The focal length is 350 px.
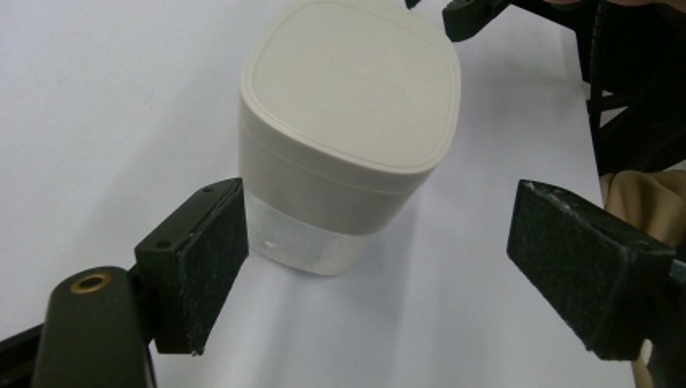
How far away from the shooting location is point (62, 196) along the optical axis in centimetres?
18.9

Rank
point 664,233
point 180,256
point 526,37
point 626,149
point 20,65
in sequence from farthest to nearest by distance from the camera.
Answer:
1. point 626,149
2. point 526,37
3. point 664,233
4. point 20,65
5. point 180,256

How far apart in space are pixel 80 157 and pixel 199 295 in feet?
0.594

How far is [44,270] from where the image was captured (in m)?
0.171

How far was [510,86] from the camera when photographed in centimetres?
32.3

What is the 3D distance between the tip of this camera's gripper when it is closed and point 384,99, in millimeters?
38

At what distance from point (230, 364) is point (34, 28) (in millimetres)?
259

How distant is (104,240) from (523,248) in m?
0.196

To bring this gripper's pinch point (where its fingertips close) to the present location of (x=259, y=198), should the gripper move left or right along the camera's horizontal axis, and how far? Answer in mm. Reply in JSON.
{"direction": "left", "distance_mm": 42}

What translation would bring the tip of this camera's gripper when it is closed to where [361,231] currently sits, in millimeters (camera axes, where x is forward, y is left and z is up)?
(37, 2, -14)

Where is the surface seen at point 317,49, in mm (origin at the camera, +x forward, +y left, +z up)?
(128, 9, 53)

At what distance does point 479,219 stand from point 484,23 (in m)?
0.130

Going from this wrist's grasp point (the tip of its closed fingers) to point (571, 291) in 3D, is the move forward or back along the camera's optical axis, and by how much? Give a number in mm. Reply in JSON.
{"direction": "back", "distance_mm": 32}

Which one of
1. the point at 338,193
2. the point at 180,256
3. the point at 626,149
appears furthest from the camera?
the point at 626,149

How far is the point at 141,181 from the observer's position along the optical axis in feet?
0.667

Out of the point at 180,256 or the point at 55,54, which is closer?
the point at 180,256

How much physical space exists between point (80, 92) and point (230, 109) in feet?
0.303

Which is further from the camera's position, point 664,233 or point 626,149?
point 626,149

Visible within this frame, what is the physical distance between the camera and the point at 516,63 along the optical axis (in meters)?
0.341

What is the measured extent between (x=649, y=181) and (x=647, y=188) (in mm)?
11

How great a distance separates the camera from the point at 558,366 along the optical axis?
0.209 meters

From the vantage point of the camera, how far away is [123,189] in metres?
0.199

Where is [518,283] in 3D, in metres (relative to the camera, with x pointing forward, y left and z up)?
(0.229, -0.115, -0.059)

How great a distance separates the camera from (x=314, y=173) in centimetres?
11.4

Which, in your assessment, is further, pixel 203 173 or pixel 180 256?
pixel 203 173

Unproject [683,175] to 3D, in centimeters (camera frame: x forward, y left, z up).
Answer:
(35.9, -35.0, 1.9)

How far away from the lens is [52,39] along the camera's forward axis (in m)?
0.236
